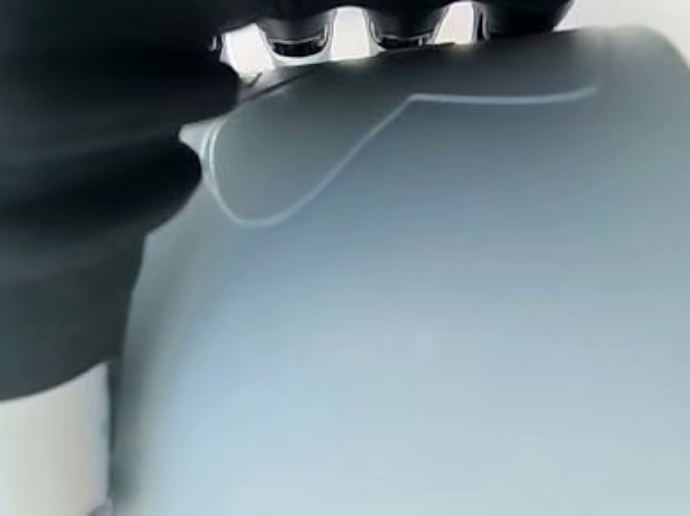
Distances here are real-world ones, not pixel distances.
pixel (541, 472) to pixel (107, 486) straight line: 3 inches
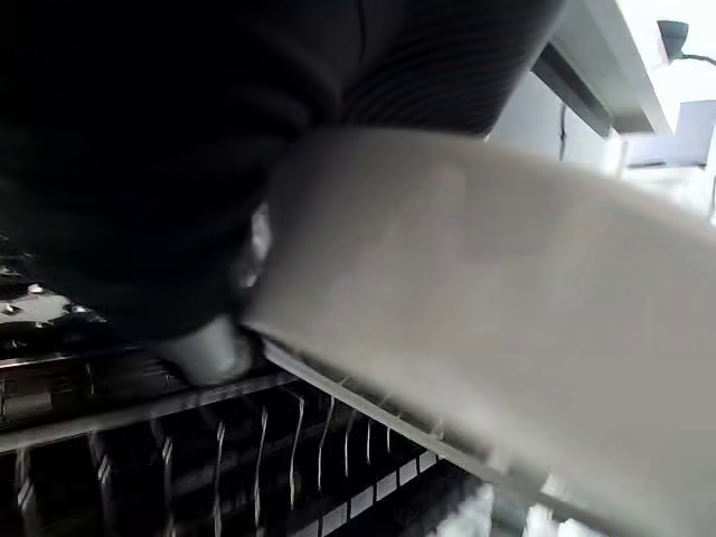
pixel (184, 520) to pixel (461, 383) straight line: 5 inches
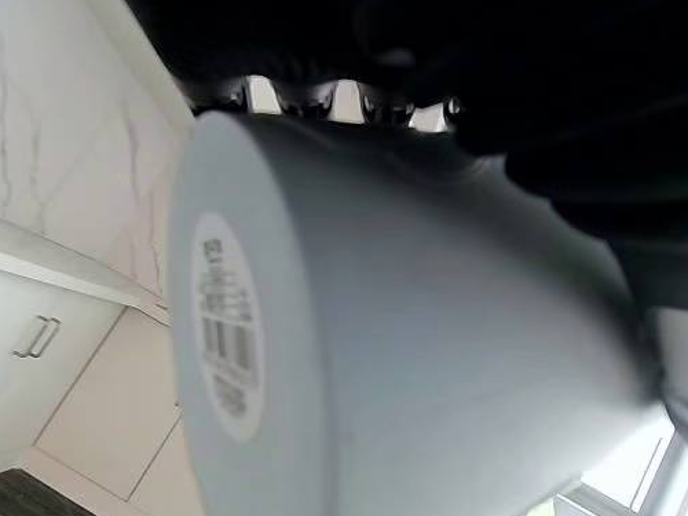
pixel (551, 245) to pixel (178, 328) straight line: 4 inches
